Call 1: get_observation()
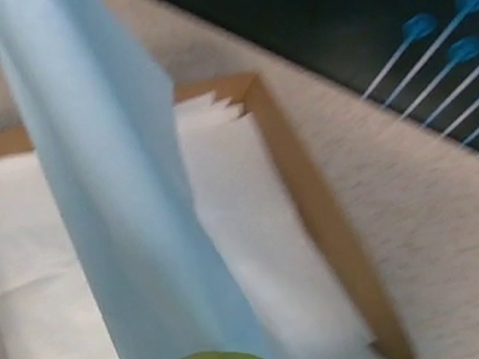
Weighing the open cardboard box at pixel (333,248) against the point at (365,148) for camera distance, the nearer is the open cardboard box at pixel (333,248).
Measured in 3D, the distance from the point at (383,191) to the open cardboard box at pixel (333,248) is 9.2 centimetres.
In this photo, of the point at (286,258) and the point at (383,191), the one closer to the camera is the point at (286,258).
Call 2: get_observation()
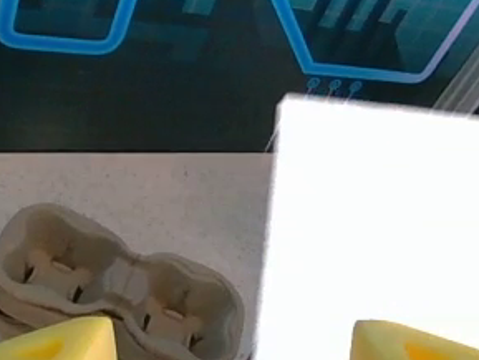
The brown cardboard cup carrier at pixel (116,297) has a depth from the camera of 53.0 centimetres.
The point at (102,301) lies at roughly 52.2 centimetres from the camera.
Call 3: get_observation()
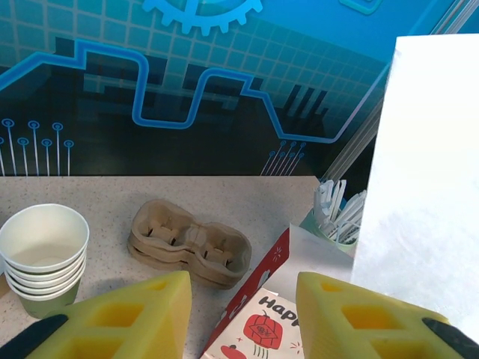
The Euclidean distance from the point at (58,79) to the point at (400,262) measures 55.2 centimetres.
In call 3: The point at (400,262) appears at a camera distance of 21.6 centimetres.
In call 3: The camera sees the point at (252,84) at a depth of 63.8 centimetres.
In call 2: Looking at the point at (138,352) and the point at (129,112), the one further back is the point at (129,112).
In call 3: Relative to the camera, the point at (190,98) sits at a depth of 60.4 centimetres.
